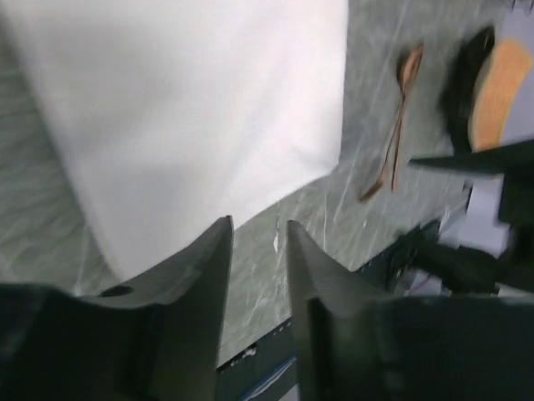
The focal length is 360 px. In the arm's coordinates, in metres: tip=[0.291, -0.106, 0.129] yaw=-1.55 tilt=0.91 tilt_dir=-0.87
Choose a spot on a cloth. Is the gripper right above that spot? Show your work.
Cloth: pixel (185, 80)
Where the gripper would land: (135, 165)
Offset right in the image ≈ 0.041 m
Offset up in the image ≈ 0.049 m
Image right, in the arm's axes = (cos(yaw), sin(yaw)) = (cos(-1.55), sin(-1.55)) = (0.021, -1.000)
Image up, in the arm's axes = (-sin(yaw), cos(yaw)) = (1.000, 0.021)
Move = offset right × image right + offset up × image up = 0.041 × (0.021, -1.000) + 0.049 × (1.000, 0.021) = (0.050, -0.040) m
Goal = tip + move = (0.291, -0.106) + (0.050, -0.040) = (0.341, -0.146) m
Distance to move = √(0.050² + (-0.040)²) = 0.064 m
Lined up (within 0.02 m)? 0.064 ≥ 0.02, so no
